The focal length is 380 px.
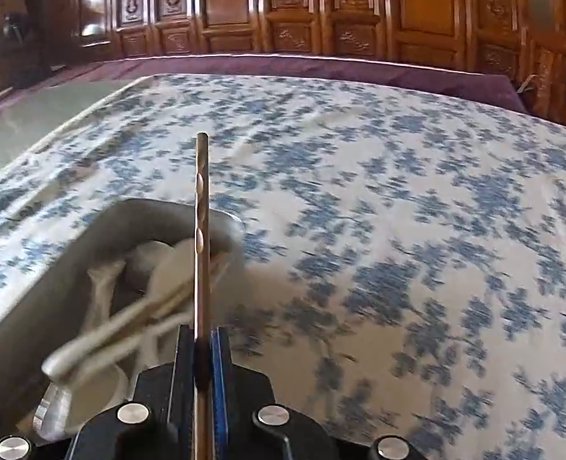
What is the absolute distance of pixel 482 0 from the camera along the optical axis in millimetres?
931

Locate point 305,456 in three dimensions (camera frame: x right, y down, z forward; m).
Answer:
(0.006, 0.044, 0.066)

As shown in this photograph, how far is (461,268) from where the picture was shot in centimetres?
29.3

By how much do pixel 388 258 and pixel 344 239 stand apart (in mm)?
42

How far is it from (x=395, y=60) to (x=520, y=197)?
3.043 feet

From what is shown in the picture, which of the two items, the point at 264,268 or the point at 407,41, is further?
the point at 407,41

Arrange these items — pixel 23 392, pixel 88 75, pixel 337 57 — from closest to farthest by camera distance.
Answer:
pixel 23 392
pixel 337 57
pixel 88 75

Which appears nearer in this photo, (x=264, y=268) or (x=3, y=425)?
(x=3, y=425)

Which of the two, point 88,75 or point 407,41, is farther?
point 88,75

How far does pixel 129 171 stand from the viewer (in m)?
0.430

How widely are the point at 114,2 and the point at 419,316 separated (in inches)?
68.80

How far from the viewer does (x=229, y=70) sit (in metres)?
1.105

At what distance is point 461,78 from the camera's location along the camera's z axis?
0.991m

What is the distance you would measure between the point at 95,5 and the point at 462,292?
185.3cm

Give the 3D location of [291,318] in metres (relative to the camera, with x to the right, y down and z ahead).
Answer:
(0.007, 0.061, 0.264)

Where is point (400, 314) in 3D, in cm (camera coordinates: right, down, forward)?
(8.5, 5.8, 26.2)

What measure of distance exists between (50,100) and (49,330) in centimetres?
73.8

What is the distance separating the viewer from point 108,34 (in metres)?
1.454

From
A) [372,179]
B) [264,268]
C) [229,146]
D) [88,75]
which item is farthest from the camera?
[88,75]

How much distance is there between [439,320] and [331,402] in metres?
0.101

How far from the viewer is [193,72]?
3.717 ft

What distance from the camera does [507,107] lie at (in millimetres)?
835

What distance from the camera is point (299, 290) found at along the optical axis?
28.3 centimetres
